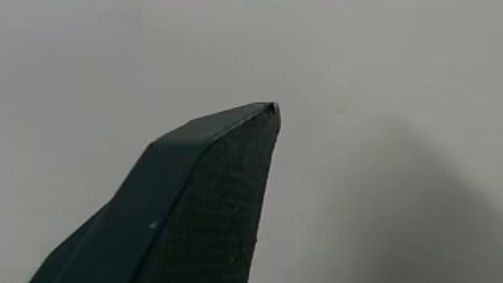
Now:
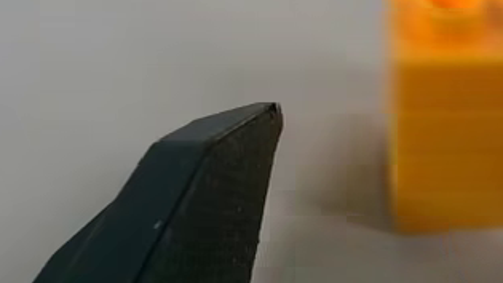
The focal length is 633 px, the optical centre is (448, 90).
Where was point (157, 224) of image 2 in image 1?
on the gripper
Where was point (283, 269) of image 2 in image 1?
out of view
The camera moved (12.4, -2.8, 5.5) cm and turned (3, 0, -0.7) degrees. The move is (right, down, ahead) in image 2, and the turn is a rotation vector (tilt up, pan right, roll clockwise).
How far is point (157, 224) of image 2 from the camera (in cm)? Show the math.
Same point in image 1: it moves with the camera, so can't triangulate
Estimated depth ≈ 6.1 cm
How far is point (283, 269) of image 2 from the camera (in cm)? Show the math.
Same point in image 1: out of view, so can't triangulate
Estimated depth ≈ 10.2 cm
